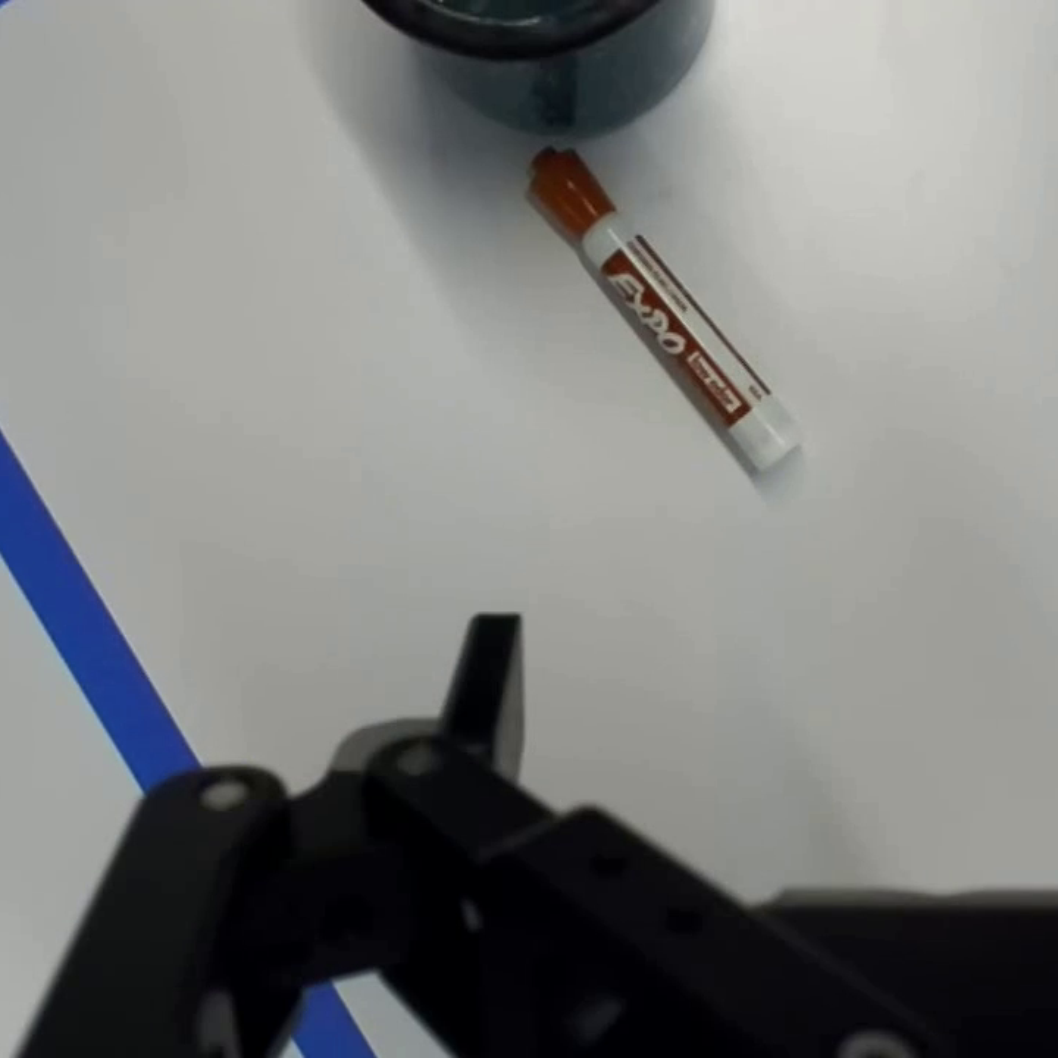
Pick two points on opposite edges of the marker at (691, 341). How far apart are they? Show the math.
Real span ≈ 12.2 cm
Endpoints: (541, 153), (783, 456)
Span in the image = √((783 − 541)² + (456 − 153)²) = 388 px
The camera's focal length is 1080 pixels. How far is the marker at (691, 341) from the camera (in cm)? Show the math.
Depth = focal length × real span ÷ span in the image = 1080 × 12.2 ÷ 388 = 34.0 cm
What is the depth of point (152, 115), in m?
0.35
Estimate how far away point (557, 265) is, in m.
0.34
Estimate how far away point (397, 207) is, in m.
0.35
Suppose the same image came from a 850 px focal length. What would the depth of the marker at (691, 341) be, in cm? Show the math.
Depth = focal length × real span ÷ span in the image = 850 × 12.2 ÷ 388 = 26.7 cm
